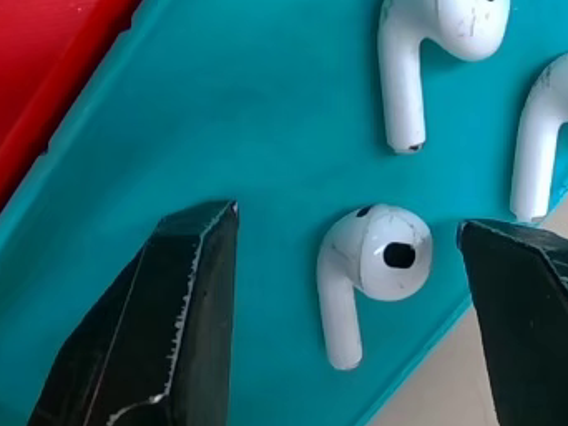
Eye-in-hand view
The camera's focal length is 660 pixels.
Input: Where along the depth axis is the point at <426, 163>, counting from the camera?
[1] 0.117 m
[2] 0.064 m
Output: [1]
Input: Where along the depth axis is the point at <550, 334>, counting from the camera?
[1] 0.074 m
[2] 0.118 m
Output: [1]
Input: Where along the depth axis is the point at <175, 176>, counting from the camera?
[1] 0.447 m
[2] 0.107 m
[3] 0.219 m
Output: [2]
